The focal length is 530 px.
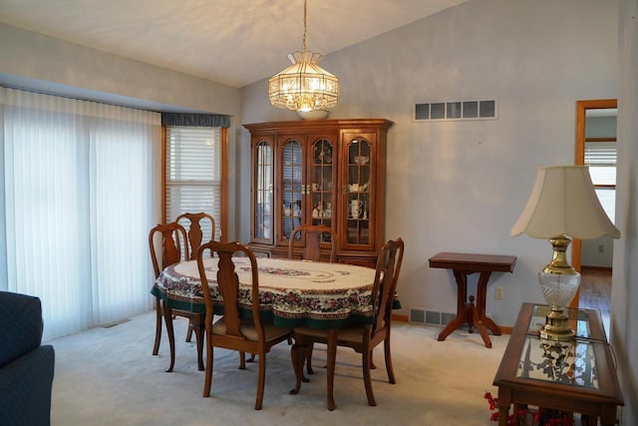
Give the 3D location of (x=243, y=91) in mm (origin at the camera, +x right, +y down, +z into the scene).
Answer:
(-822, -1328, 5793)

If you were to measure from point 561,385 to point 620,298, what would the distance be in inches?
37.9

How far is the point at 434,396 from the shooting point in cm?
332

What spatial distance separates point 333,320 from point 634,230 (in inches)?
63.6

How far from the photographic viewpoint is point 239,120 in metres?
5.82

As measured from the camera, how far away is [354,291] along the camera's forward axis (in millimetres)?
3125

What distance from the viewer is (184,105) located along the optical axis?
5109 mm

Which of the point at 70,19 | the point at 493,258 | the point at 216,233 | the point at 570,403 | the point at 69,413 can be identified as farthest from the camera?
the point at 216,233

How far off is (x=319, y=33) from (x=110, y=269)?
2.94 meters

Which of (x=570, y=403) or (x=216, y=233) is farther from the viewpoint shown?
(x=216, y=233)

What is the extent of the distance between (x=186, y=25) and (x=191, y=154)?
179cm

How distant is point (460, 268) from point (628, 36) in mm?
2282

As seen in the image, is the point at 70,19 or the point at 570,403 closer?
the point at 570,403

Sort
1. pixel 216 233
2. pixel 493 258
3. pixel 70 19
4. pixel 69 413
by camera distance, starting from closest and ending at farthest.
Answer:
pixel 69 413
pixel 70 19
pixel 493 258
pixel 216 233

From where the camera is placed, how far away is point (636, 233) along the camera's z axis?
2.04 meters

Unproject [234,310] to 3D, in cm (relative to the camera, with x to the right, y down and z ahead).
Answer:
(-51, 59, 319)

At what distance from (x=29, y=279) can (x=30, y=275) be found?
3 centimetres

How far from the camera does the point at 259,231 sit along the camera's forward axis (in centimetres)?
545

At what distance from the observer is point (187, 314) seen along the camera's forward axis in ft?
12.1

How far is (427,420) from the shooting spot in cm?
298

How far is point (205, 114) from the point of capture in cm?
560

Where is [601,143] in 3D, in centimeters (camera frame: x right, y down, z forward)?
(439, -108, 823)
